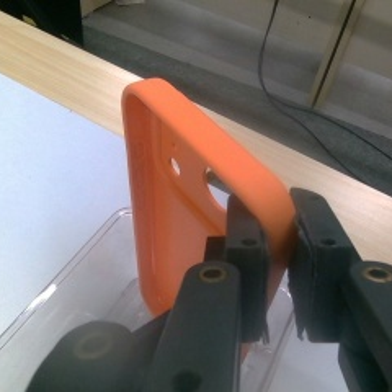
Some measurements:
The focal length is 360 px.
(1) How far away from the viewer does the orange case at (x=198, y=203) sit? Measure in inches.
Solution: About 5.0in.
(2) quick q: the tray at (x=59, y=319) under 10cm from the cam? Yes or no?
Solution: No.
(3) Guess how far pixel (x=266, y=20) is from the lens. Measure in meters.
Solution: About 1.272m.
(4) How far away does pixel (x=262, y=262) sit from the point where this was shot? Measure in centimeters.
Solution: About 7.3cm.
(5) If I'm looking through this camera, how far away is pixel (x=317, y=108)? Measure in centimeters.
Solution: About 148.7cm.
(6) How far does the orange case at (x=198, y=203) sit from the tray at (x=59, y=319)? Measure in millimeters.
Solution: About 136mm.
